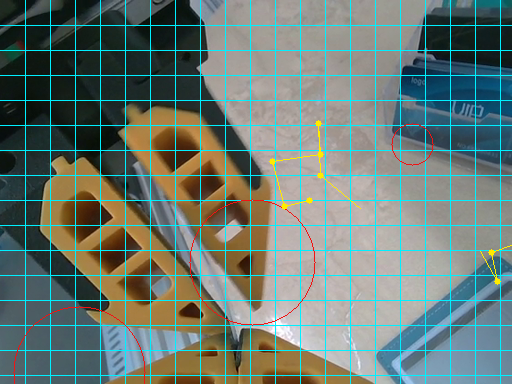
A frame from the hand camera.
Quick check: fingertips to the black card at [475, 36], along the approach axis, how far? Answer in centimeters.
It's 20.6 cm.
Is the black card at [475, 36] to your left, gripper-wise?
No.
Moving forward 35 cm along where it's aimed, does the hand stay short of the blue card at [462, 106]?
No.
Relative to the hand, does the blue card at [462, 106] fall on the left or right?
Right.
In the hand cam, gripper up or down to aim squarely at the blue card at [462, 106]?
It's up.
